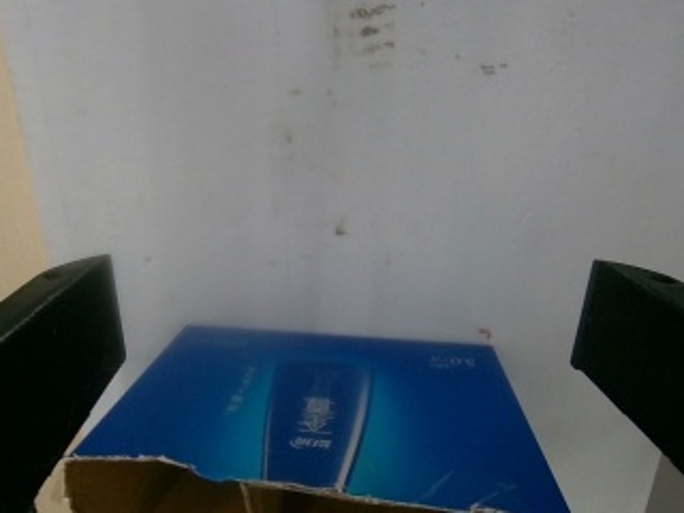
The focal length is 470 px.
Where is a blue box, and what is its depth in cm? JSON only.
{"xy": [358, 422], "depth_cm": 26.8}
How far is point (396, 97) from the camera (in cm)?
31.0
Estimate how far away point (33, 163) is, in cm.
36.2
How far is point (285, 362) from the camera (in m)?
0.331
